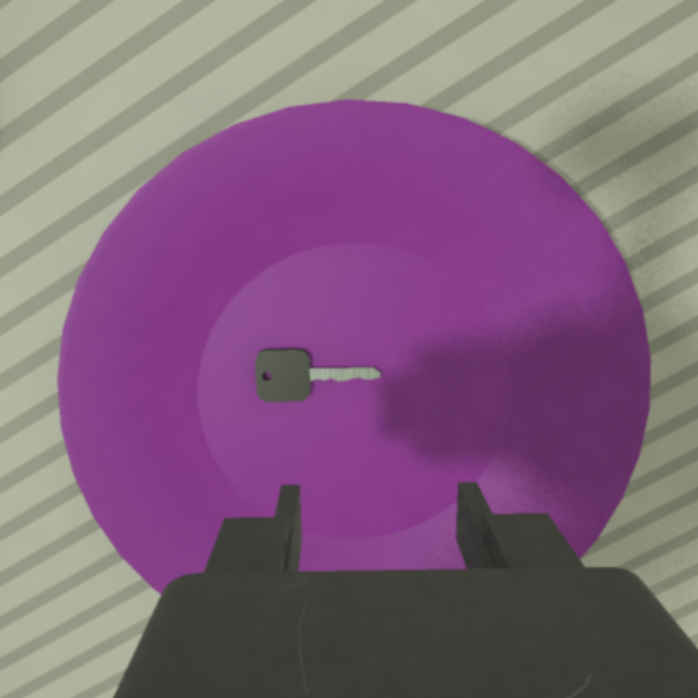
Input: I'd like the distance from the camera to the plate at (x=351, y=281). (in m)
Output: 0.231 m.
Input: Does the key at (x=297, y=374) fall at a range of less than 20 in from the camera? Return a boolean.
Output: True
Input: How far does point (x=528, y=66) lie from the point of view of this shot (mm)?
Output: 216 mm.
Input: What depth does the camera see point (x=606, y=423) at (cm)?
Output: 23.4 cm.
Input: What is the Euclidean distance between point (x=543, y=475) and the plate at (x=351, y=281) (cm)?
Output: 11.9 cm.
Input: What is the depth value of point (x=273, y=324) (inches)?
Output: 9.2 in.
